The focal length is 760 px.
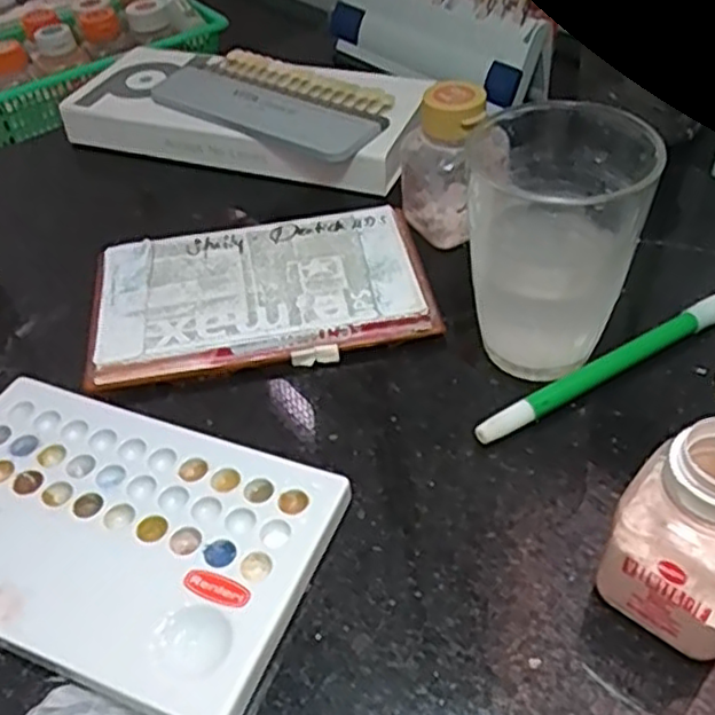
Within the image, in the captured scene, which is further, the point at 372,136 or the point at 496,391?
the point at 372,136

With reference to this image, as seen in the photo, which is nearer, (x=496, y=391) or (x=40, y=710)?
(x=40, y=710)

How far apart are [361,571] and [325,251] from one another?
16.1 centimetres

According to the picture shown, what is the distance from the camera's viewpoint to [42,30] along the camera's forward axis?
596mm

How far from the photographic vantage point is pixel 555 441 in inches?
11.35

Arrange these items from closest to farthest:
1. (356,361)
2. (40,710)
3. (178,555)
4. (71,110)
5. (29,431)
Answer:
1. (40,710)
2. (178,555)
3. (29,431)
4. (356,361)
5. (71,110)

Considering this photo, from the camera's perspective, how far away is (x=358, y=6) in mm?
527

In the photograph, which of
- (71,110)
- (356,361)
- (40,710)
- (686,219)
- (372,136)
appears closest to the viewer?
(40,710)

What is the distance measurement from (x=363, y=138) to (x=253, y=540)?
0.755 ft

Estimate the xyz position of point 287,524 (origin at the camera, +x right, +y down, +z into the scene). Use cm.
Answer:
(-2.4, 5.7, 25.8)

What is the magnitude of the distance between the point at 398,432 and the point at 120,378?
11.9cm

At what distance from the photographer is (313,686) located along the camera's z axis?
22.9 cm

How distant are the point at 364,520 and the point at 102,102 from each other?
32.7cm

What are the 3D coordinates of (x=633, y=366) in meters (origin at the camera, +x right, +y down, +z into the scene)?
(0.111, 0.003, 0.306)

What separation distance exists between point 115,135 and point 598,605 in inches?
14.87

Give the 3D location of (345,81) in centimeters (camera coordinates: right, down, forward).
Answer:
(-0.7, -16.1, 44.2)

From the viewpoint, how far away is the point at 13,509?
27.0 centimetres

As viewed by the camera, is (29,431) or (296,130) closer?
(29,431)

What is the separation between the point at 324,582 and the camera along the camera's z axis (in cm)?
25.3

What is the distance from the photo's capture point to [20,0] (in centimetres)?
70.2

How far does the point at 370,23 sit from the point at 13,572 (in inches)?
16.74

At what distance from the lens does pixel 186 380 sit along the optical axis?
0.32 m

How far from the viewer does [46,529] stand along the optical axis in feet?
0.86
